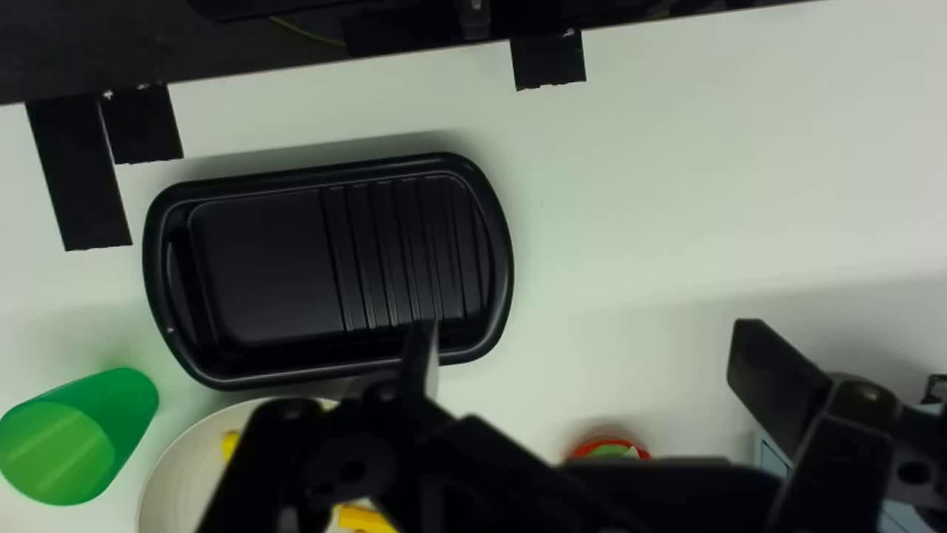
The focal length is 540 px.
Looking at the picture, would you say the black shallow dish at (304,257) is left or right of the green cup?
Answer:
right
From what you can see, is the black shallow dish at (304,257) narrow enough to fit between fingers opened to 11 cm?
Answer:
No.
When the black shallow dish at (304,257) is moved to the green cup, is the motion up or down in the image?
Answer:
down
